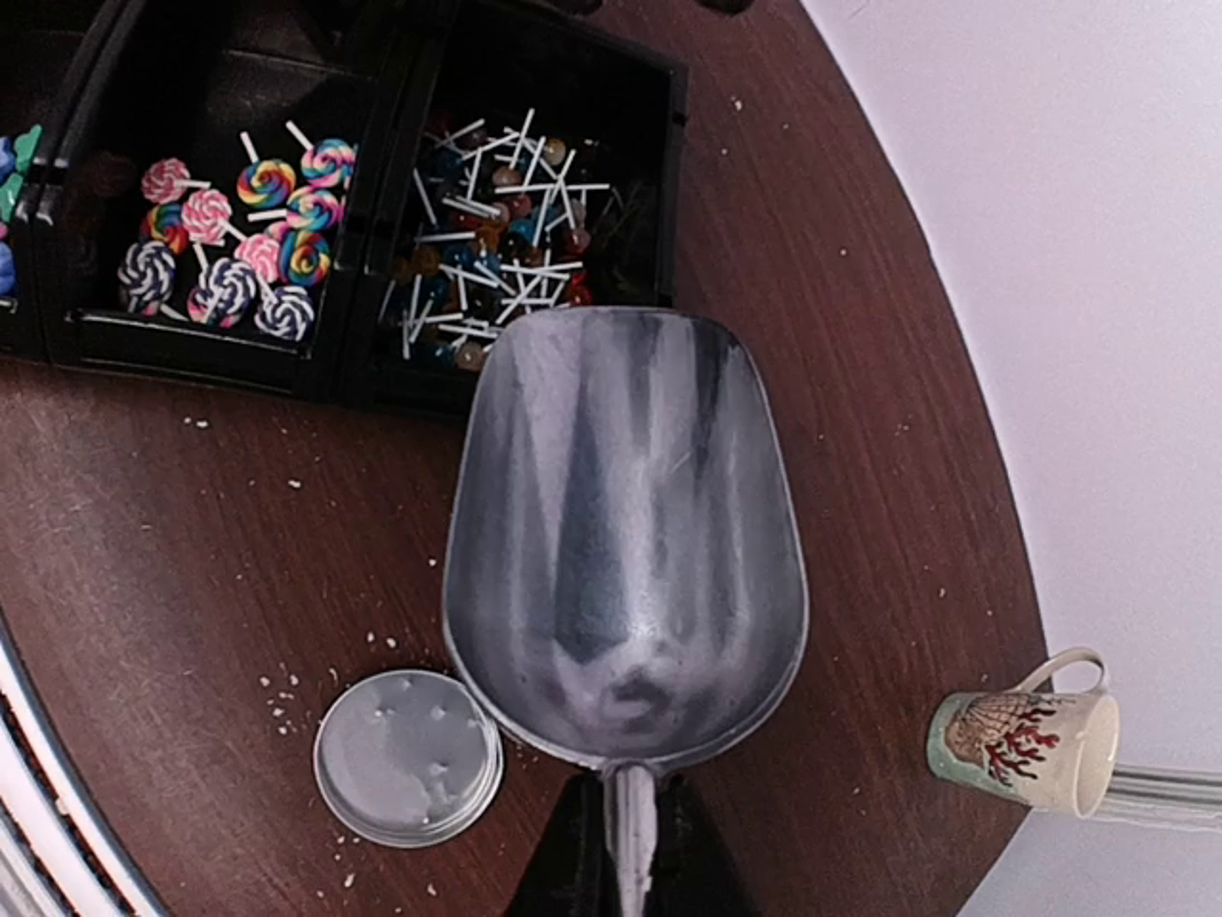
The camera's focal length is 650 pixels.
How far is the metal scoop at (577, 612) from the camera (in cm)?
10.8
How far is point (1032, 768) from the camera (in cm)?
35.2
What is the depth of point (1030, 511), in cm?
55.7
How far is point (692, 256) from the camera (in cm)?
38.8
